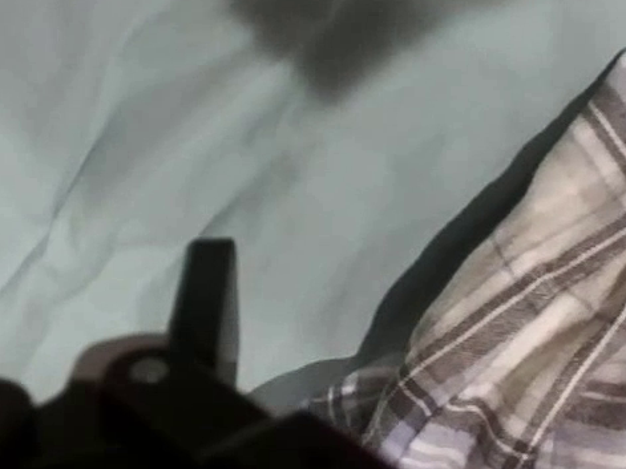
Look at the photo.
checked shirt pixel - column 625, row 302
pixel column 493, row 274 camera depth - 327 millimetres
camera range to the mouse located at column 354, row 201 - mouse not found
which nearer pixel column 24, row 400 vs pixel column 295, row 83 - pixel column 24, row 400
